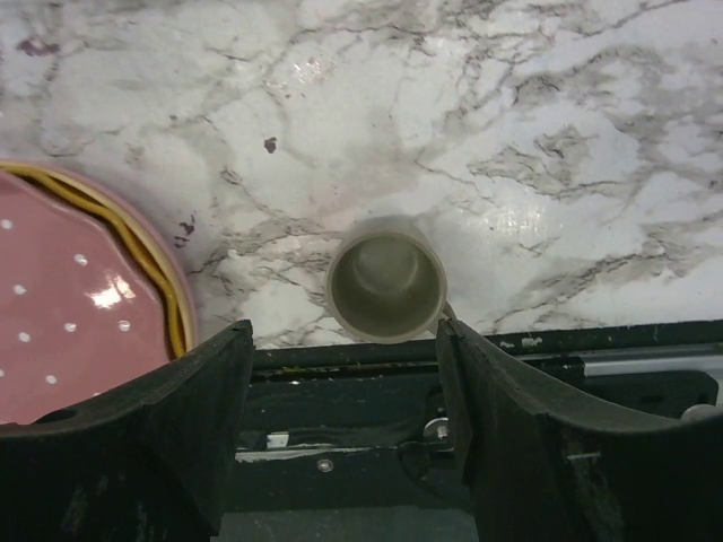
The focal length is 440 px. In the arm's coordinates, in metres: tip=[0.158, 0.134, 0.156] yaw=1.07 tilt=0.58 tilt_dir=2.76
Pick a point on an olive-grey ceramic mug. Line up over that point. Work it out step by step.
Olive-grey ceramic mug: pixel (385, 276)
Spot straight below the gripper: (372, 241)
Gap right in the image ≈ 0.008 m
Gap up in the image ≈ -0.024 m
Image right, in the arm's axes = (cos(yaw), sin(yaw)) = (cos(1.07), sin(1.07)) = (0.480, 0.877)
Image up, in the arm's axes = (-sin(yaw), cos(yaw)) = (-0.877, 0.480)
Move = gap right × image right + gap up × image up = 0.008 × (0.480, 0.877) + (-0.024) × (-0.877, 0.480) = (0.025, -0.005) m
New position = tip + move = (0.158, 0.134) + (0.025, -0.005) = (0.183, 0.129) m
Distance to move = √(0.025² + (-0.005)²) = 0.025 m
Lined up already (within 0.02 m)? 0.025 ≥ 0.02, so no
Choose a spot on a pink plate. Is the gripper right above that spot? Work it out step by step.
Pink plate: pixel (81, 313)
Spot straight below the gripper: (372, 241)
Gap right in the image ≈ -0.172 m
Gap up in the image ≈ -0.034 m
Image right, in the arm's axes = (cos(yaw), sin(yaw)) = (cos(1.07), sin(1.07)) = (0.480, 0.877)
Image up, in the arm's axes = (-sin(yaw), cos(yaw)) = (-0.877, 0.480)
Move = gap right × image right + gap up × image up = -0.172 × (0.480, 0.877) + (-0.034) × (-0.877, 0.480) = (-0.053, -0.167) m
New position = tip + move = (0.158, 0.134) + (-0.053, -0.167) = (0.105, -0.033) m
Distance to move = √((-0.053)² + (-0.167)²) = 0.175 m
Lined up (within 0.02 m)? 0.175 ≥ 0.02, so no
